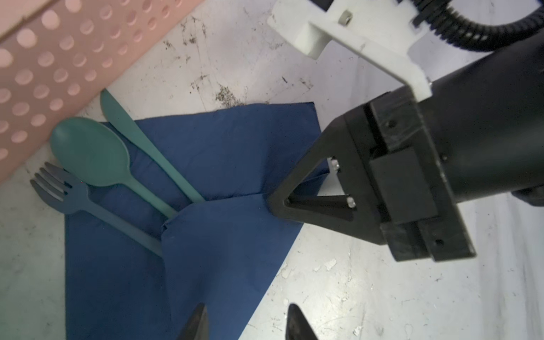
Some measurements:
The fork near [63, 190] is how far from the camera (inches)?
5.8 inches
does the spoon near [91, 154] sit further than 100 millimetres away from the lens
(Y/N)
Y
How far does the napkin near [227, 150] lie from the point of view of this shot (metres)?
0.191 metres
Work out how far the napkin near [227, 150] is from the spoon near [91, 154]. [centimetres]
9.6 centimetres
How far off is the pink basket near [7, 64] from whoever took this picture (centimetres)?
11.2 centimetres
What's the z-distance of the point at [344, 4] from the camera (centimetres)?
12.2 centimetres
